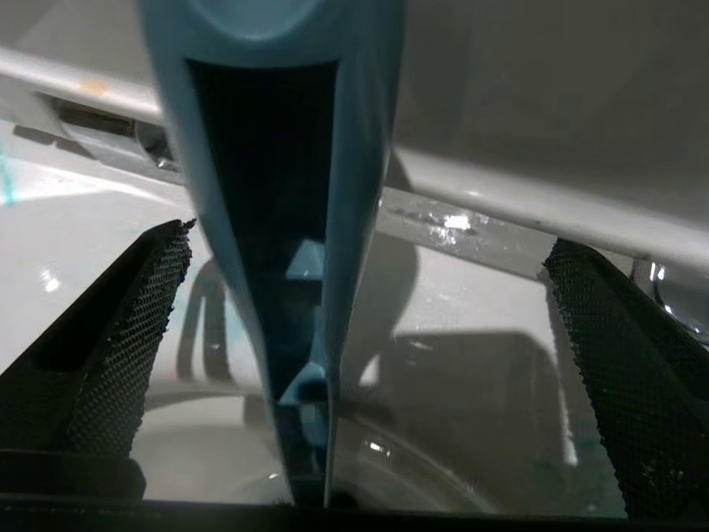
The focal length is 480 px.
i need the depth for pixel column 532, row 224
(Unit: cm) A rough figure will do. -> 11 cm
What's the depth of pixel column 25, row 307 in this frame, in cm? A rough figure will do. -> 15 cm
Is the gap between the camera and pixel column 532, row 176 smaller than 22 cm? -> yes
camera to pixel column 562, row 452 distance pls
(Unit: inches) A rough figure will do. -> 5 in
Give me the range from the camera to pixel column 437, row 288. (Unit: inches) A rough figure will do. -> 6 in
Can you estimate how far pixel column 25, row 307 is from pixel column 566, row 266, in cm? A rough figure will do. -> 17 cm
